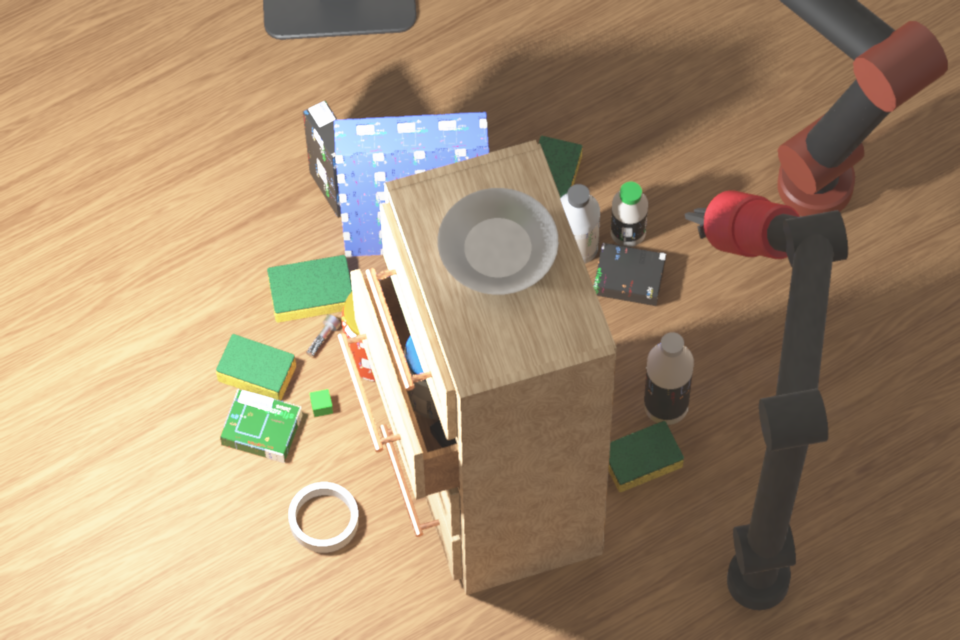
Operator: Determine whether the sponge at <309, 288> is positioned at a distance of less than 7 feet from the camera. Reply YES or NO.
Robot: NO
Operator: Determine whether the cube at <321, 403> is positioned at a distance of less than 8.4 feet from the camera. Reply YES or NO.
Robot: NO
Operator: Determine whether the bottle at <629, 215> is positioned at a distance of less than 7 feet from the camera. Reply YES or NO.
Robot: NO
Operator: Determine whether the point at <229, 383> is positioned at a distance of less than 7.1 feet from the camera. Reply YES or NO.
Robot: NO
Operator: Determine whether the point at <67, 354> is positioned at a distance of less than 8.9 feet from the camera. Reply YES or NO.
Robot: NO
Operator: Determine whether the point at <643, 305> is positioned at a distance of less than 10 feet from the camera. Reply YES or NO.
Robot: NO
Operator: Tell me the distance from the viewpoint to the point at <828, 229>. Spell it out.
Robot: thirteen feet
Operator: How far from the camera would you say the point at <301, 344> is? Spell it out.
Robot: fifteen feet
